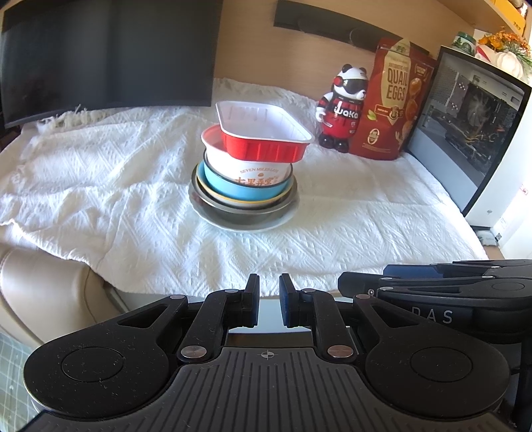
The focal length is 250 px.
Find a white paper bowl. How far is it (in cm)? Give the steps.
Pixel: (242, 171)
Edge pixels: (201, 140), (279, 182)
Span in pixels = √((279 - 201)² + (182 - 140)²) = 89 px
Physical span ≈ 12.4 cm
Distance = focal length · physical span / span in pixels = 250 · 12.4 / 89 = 34.8 cm
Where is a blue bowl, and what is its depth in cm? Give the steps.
Pixel: (235, 191)
Edge pixels: (205, 177), (281, 192)
Span in pixels = √((281 - 205)² + (192 - 177)²) = 77 px
Physical span ≈ 11.4 cm
Distance = focal length · physical span / span in pixels = 250 · 11.4 / 77 = 37.0 cm
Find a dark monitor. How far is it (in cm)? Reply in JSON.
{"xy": [91, 54], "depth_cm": 39.5}
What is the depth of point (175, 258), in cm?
32.7
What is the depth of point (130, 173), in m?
0.415
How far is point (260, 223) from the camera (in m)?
0.363
